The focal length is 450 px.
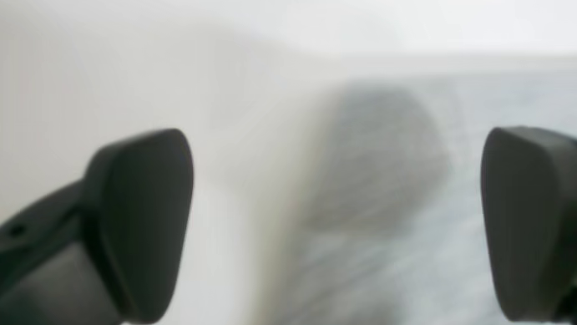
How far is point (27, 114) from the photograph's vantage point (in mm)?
134

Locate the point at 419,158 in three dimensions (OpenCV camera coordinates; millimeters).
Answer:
(41, -1, 137)

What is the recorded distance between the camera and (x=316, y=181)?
0.137m

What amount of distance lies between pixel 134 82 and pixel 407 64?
79mm

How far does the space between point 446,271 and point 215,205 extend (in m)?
0.075

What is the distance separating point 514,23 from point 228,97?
9.1 cm

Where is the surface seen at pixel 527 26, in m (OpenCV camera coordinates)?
(0.075, -0.043, 0.135)

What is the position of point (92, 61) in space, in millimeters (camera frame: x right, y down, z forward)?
(-53, -27, 134)

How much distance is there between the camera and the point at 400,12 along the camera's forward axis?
13.5cm

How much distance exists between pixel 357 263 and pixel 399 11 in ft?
0.255

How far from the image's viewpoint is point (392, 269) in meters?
0.139

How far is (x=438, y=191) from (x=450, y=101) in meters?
0.028

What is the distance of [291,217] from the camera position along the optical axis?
0.137m

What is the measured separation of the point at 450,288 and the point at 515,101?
2.49 inches

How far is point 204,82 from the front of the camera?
135mm

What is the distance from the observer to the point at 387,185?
0.137 metres

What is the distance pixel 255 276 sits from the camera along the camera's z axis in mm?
138

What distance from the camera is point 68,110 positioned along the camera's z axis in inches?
5.29
